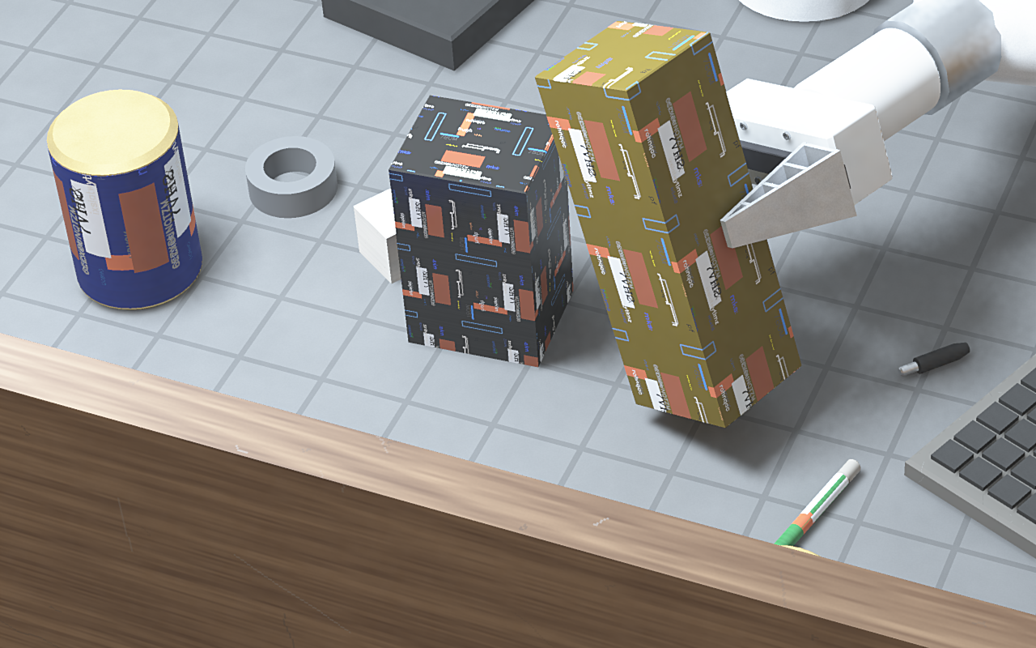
**The can seen at (125, 198) from the box seen at (665, 218), distance, in m? Roughly is fine. Answer in JSON.**
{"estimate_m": 0.3}

**please estimate depth for the plug seen at (936, 359)
(in m) Roughly is fine. Answer in JSON.**
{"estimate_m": 1.5}

**How long would a straight line from the spot at (247, 236) to the spot at (748, 206) be, in m? Roughly is fine. Answer in JSON.**
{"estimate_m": 0.4}

**The spot at (748, 206) — depth, in m? Roughly is fine. Answer in JSON.**
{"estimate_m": 1.4}

**the depth at the box seen at (665, 218), in m? Roughly is fine. Answer in JSON.**
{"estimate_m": 1.4}

**Who's farther from the camera here, the spot at (247, 236) or the spot at (375, 530)? Answer in JSON.**
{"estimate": "spot at (247, 236)"}

**Give the depth of the can seen at (125, 198) relative to the camera. (in m) Roughly is fine. Answer in JSON.**
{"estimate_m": 1.5}

